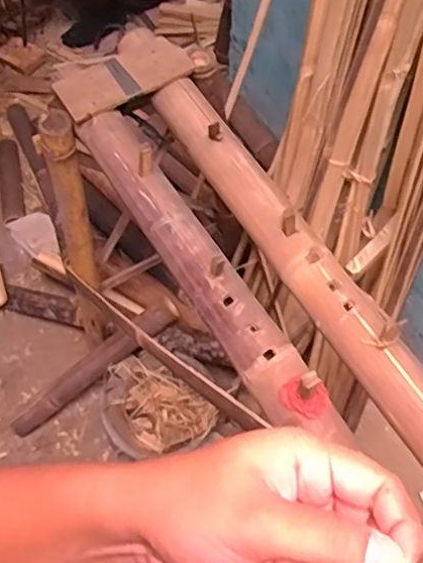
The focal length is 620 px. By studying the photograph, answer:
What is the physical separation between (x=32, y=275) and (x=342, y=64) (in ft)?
3.706

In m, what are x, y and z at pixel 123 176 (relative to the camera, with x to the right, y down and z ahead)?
(-0.115, -0.139, 0.797)

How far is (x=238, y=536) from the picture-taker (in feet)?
0.892

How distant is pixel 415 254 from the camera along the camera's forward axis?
0.903 meters

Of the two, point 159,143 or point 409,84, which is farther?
point 159,143

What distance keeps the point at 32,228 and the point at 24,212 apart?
131 millimetres

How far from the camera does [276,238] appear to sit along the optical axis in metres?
0.755

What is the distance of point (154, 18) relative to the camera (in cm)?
219.1

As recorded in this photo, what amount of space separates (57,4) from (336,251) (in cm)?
145.0

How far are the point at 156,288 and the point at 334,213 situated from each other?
598 millimetres

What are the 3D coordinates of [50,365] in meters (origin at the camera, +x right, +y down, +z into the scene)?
(-0.416, 0.216, 1.607)

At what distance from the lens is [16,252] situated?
66.15 inches

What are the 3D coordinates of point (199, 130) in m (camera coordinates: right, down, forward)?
(-0.017, -0.210, 0.844)

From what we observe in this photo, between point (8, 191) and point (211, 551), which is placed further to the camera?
point (8, 191)

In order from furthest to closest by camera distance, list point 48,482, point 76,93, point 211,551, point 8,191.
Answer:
point 8,191 > point 76,93 > point 48,482 > point 211,551

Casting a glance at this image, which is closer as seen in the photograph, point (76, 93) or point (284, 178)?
point (76, 93)

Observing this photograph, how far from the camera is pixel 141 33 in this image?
0.902 meters

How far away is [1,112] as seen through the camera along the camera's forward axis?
6.315ft

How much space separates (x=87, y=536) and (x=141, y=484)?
1.80 inches

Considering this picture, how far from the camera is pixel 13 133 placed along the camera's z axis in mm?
1915

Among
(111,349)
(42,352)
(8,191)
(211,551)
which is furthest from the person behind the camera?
(8,191)

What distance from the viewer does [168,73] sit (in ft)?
2.830

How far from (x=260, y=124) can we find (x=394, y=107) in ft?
2.344
